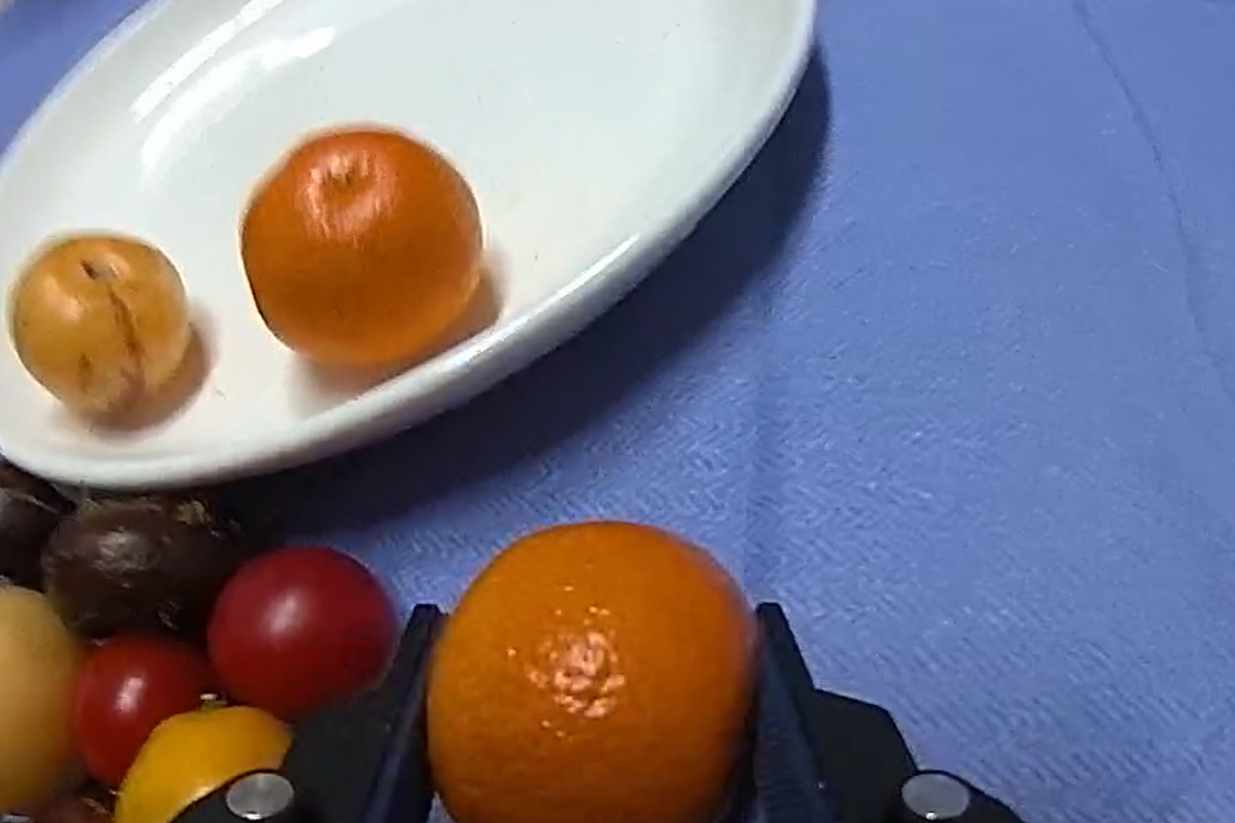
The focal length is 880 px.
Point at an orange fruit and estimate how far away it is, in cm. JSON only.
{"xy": [587, 707], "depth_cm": 9.2}
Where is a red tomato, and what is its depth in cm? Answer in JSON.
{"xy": [301, 623], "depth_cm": 12.9}
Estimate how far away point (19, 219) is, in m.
0.235
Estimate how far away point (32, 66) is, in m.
0.410
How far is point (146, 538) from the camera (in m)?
0.134
